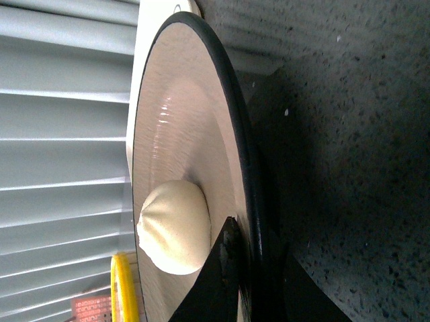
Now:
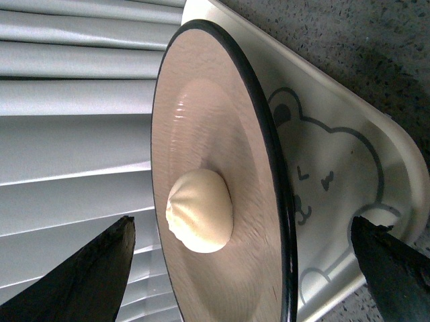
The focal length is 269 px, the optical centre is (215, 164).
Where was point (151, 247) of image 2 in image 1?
[123, 179]
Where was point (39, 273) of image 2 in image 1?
[30, 181]
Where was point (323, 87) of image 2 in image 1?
out of view
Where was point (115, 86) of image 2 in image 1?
[101, 25]
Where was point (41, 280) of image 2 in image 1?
on the gripper
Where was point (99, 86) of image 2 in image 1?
[90, 23]
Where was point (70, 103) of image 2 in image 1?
[69, 33]
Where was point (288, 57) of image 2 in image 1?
out of view
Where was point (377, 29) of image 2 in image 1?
out of view
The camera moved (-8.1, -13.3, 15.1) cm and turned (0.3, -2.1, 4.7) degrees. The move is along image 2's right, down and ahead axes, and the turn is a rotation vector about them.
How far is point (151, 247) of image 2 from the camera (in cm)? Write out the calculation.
Match in image 1: (123, 179)
Lens distortion: small
With the camera's turn undone = (123, 179) rotated by (-0.3, 2.1, -4.7) degrees = (135, 187)
Parallax in y = 187 - 247 = -60 px
Pixels from centre = 187 - 164 = 23 px
Depth = (focal length * move down - pixels from centre * move ahead) / parallax = (269 * (-13.3) - 23 * 15.1) / (-60) = (-3577.7 - 347.3) / (-60) = -3925 / (-60) = 65.4 cm
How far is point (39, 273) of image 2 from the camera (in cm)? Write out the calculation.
Match in image 1: (30, 181)
Lens distortion: small
With the camera's turn undone = (30, 181) rotated by (-0.3, 2.1, -4.7) degrees = (46, 196)
Parallax in y = 196 - 273 = -77 px
Pixels from centre = 196 - 164 = 32 px
Depth = (focal length * move down - pixels from centre * move ahead) / parallax = (269 * (-13.3) - 32 * 15.1) / (-77) = (-3577.7 - 483.2) / (-77) = -4060.9 / (-77) = 52.7 cm
